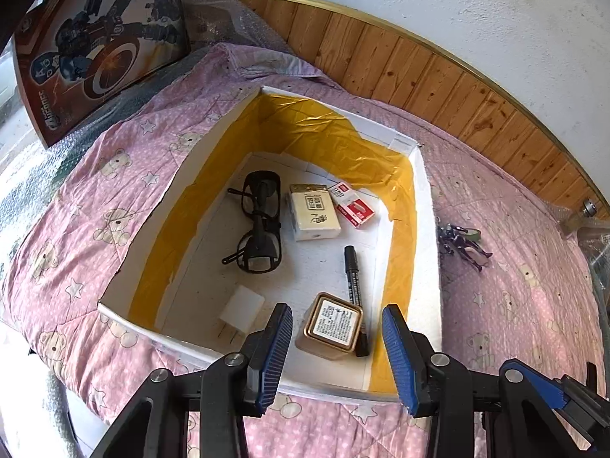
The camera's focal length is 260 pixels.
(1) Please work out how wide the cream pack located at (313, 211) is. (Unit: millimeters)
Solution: 54 mm
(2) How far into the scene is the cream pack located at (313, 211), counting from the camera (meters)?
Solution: 0.314 m
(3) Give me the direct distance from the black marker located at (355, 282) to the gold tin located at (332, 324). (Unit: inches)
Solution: 3.3 in
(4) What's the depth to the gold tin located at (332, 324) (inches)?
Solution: 8.6 in
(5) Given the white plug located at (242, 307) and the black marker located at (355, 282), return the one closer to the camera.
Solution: The white plug
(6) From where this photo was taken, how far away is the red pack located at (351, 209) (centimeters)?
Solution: 35.2 cm
